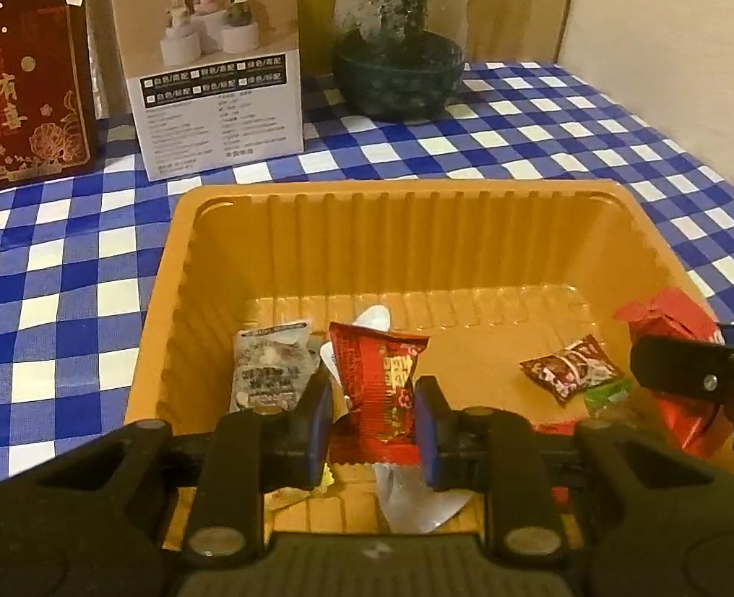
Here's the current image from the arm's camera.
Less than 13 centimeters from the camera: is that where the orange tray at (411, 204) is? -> nope
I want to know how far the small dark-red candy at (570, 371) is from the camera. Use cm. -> 27 centimeters
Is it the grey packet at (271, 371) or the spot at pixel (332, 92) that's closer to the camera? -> the grey packet at (271, 371)
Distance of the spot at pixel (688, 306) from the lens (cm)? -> 18 centimeters
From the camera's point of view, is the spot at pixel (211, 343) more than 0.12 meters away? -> yep
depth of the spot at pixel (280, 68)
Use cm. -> 37 centimeters
